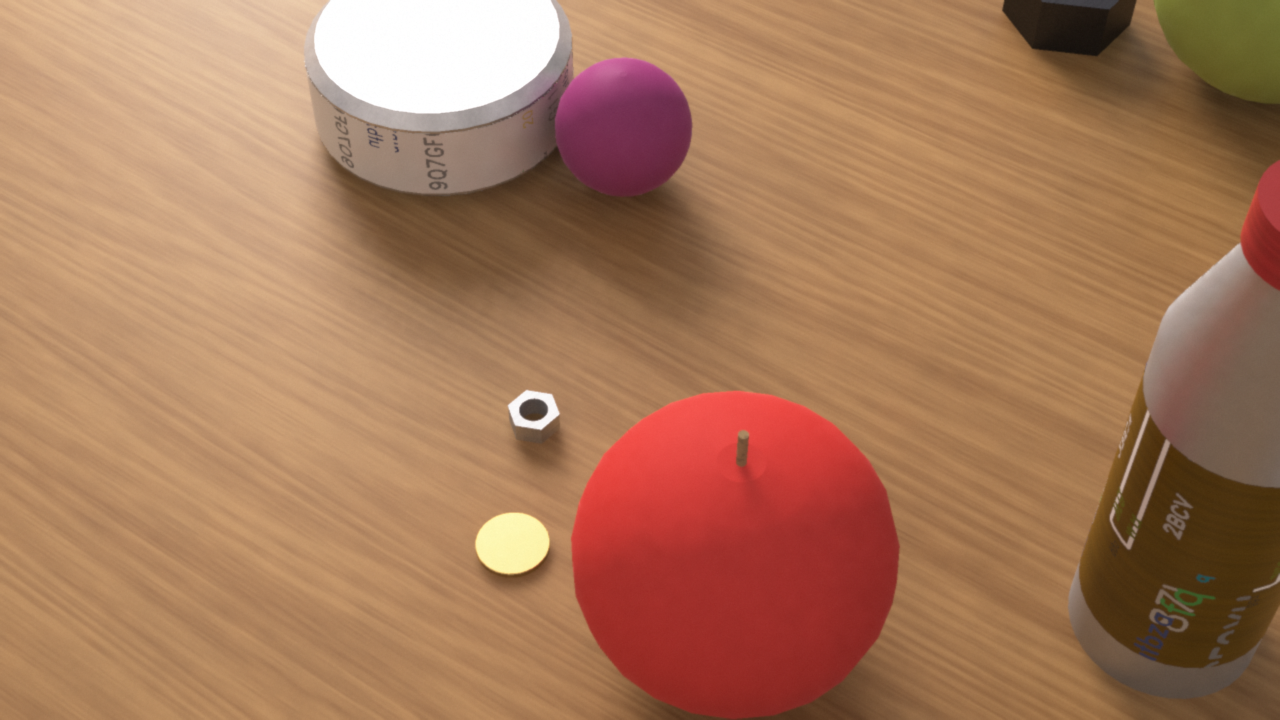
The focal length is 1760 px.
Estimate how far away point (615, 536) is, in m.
0.400
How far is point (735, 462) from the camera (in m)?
0.399
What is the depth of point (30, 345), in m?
0.517
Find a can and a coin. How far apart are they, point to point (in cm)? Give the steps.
Can: pixel (438, 89), depth ≈ 53.9 cm
Coin: pixel (512, 545), depth ≈ 46.9 cm
Offset across the image ≈ 13.5 cm
Depth offset = 53.9 - 46.9 = 7.0 cm
Total distance = √(offset across the image² + depth offset²) = √(13.5² + 7.0²) = 15.2 cm
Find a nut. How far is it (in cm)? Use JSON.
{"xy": [532, 406], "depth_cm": 49.9}
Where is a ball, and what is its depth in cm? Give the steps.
Location: (623, 127)
Opposite edges: (623, 58), (623, 196)
Size in the image = 196 - 58 = 138 px
True size ≈ 4.2 cm
Depth = focal length × true size / size in the image = 1760 × 4.2 / 138 = 53.6 cm
